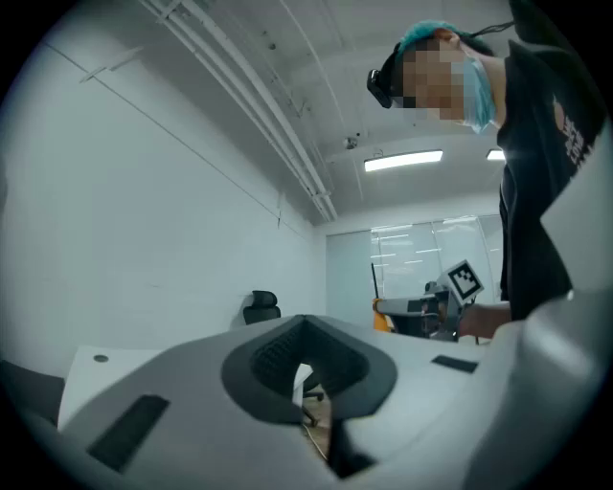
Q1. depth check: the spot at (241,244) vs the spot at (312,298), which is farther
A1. The spot at (312,298) is deeper.

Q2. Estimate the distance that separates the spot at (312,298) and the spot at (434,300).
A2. That's roughly 9.0 ft.

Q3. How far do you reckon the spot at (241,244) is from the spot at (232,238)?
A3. Somewhere around 0.4 ft.

